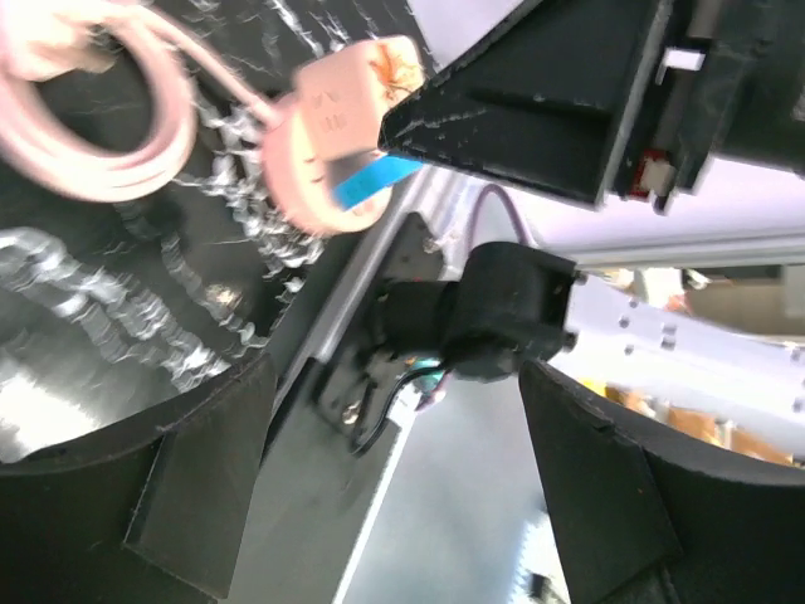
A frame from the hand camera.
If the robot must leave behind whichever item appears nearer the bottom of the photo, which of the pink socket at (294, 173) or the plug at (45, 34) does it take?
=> The plug.
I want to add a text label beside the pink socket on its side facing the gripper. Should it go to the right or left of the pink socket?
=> Right.
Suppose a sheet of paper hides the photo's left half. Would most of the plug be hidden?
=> Yes.
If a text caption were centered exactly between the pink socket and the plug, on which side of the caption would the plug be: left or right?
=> Left.
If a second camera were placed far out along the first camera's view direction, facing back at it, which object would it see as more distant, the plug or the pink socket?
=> The plug.
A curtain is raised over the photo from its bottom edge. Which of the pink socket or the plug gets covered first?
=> The pink socket.
